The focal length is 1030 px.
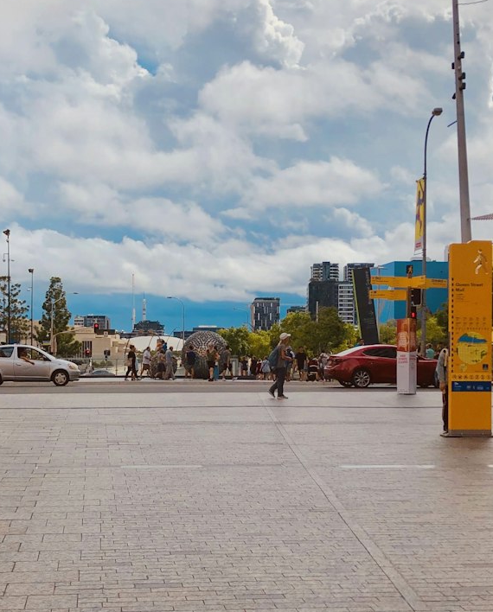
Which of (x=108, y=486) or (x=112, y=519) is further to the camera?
(x=108, y=486)

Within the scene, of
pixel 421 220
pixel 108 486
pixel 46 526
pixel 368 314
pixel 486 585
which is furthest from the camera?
pixel 368 314

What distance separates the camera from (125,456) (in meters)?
12.4

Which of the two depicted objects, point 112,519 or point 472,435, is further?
point 472,435

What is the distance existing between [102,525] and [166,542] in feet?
2.63

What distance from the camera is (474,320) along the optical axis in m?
15.5

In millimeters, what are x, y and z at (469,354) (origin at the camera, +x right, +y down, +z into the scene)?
(3300, 732, 15542)

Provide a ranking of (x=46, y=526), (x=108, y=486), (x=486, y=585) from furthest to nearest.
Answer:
(x=108, y=486)
(x=46, y=526)
(x=486, y=585)

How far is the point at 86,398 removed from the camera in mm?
27202

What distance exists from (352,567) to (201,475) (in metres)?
4.37

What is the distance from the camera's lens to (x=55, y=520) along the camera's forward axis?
312 inches

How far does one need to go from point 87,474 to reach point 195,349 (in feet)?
139

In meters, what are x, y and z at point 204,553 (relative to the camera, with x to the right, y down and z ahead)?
(-0.28, 1.65, 6.83)

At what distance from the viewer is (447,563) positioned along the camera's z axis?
6.61 meters

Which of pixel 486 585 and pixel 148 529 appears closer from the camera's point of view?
pixel 486 585

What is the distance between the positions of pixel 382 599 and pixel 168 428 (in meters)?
11.0

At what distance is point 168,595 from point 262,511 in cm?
287

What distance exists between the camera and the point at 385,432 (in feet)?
53.0

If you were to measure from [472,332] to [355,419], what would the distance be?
4070 mm

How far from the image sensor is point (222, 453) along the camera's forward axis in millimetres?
12835

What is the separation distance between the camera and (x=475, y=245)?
50.6 ft

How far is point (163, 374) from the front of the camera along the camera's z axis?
48.3 m

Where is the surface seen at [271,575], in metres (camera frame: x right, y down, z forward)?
(0.15, 1.64, 6.24)
